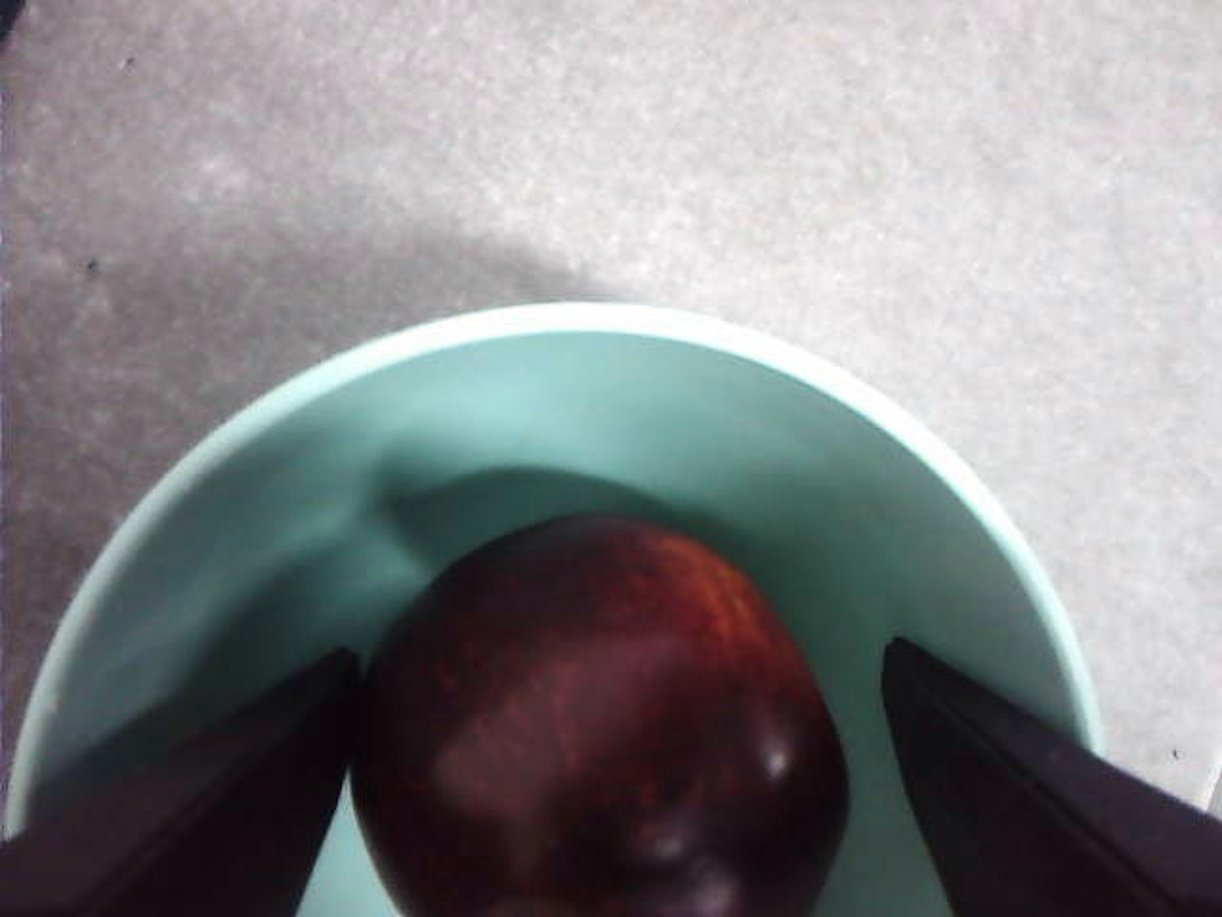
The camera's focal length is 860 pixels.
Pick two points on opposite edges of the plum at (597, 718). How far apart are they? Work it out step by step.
Physical size: about 5.8 cm
Edge pixels: (363, 718), (831, 718)
Size in pixels = 831 - 363 = 468 px
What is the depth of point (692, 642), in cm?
10.1
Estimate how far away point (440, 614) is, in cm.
10.9
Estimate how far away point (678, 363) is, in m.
0.105
